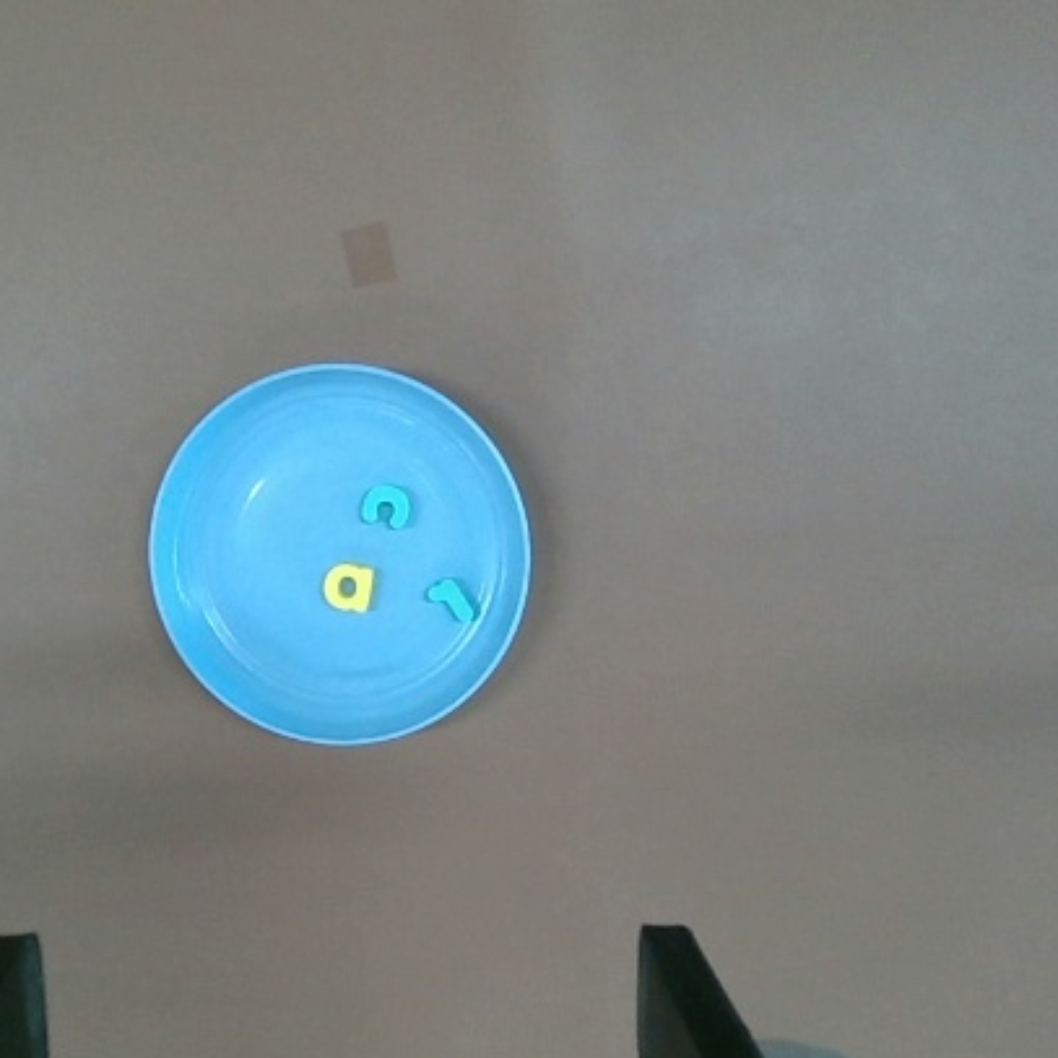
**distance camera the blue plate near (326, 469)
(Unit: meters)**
0.534 m

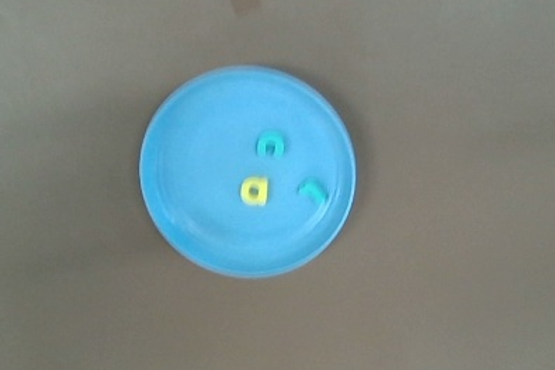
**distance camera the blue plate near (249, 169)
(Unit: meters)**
0.516 m

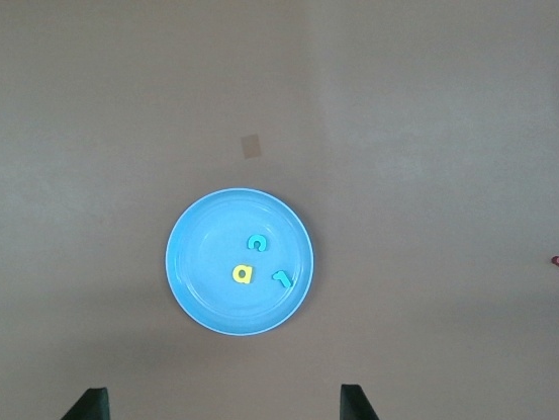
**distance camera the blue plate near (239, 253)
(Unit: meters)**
0.541 m

